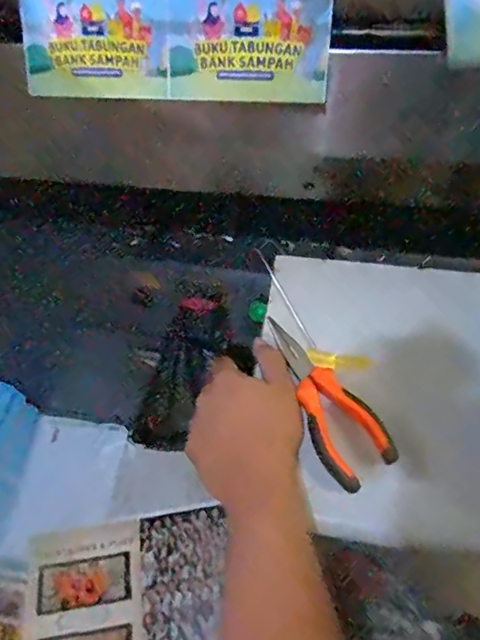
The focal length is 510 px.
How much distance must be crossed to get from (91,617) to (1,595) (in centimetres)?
18.8

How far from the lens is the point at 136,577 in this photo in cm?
100.1

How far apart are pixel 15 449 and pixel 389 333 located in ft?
2.861

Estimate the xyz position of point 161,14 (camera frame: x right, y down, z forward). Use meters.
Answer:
(-0.074, -0.292, 0.470)

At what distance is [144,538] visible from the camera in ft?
3.400

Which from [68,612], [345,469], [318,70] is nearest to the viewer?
[345,469]

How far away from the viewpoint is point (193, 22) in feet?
1.542

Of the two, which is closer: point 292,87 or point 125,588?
point 292,87

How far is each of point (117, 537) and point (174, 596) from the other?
155 mm

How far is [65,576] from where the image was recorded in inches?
39.59

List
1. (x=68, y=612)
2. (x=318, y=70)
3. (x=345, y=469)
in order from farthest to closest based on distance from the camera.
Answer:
(x=68, y=612), (x=318, y=70), (x=345, y=469)

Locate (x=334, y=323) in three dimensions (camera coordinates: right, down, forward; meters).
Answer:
(0.089, 0.003, 0.477)

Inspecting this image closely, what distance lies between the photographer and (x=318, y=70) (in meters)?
0.466

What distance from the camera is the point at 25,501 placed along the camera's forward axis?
106.2 cm

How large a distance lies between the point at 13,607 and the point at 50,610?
2.84 inches

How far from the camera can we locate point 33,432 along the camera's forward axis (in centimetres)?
107.5

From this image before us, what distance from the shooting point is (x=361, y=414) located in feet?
1.359

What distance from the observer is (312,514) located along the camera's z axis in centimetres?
39.8

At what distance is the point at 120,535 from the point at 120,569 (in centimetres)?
6.0

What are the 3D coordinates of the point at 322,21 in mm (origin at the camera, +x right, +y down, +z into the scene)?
(75, -270, 446)

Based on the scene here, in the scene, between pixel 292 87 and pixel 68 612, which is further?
pixel 68 612

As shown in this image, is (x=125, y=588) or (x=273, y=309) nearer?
(x=273, y=309)

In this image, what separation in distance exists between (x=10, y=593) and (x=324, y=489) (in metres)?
0.872
